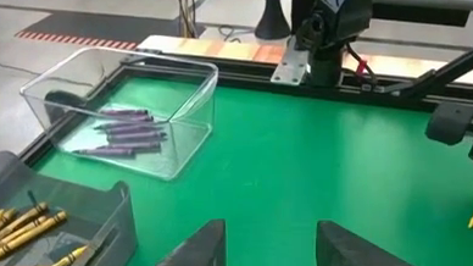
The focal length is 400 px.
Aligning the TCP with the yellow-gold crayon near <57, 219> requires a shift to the left.
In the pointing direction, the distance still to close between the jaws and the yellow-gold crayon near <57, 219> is 32.1 cm.
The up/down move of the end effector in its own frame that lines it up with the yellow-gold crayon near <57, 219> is 16.1 cm down.
